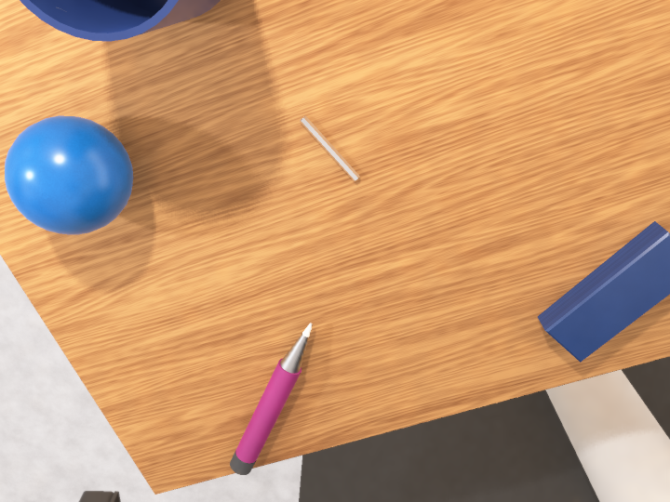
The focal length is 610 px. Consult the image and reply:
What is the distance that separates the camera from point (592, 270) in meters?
0.392

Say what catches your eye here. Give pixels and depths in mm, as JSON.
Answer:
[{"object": "block", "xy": [612, 295], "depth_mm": 377}, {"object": "marker", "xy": [270, 406], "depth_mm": 420}, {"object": "ball", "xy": [68, 175], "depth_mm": 305}]

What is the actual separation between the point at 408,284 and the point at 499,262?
0.059 m

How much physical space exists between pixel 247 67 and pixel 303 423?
0.254 meters

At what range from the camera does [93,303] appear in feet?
1.334

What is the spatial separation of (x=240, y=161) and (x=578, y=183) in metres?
0.204

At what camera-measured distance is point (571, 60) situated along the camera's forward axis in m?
0.338

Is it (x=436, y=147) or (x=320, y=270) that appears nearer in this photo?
(x=436, y=147)

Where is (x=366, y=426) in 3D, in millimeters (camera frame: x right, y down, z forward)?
(23, 129, 447)

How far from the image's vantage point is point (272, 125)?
35.5 centimetres

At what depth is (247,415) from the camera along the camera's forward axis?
0.444 meters

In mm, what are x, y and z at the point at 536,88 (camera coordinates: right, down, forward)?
(114, -92, 345)

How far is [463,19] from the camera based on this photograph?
1.082 feet

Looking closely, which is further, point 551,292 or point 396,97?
point 551,292

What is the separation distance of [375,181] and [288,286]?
0.091 meters

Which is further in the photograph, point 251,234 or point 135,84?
point 251,234

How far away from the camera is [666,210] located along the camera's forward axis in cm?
37.4

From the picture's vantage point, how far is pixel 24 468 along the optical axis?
160.1 centimetres
